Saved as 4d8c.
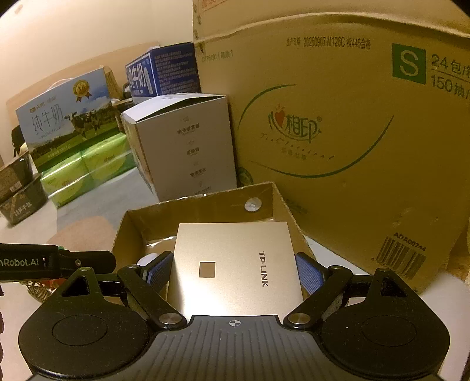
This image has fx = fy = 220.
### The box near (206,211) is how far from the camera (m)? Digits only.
0.305

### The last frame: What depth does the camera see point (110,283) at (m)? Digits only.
0.078

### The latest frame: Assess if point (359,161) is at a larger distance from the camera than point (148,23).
No

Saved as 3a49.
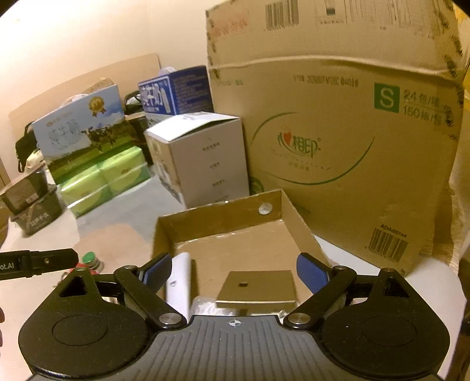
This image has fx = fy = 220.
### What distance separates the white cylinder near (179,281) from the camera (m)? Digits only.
0.275

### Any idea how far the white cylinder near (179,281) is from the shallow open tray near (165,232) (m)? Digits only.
0.105

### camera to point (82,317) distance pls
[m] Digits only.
0.047

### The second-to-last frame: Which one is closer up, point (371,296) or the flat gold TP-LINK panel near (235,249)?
point (371,296)

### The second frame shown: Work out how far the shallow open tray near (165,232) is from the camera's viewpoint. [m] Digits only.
0.352

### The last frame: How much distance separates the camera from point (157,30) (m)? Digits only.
1.299

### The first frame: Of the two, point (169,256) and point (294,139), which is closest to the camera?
point (169,256)

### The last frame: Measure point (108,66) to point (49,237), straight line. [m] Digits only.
1.500

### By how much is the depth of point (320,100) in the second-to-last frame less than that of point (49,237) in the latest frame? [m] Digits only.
0.261

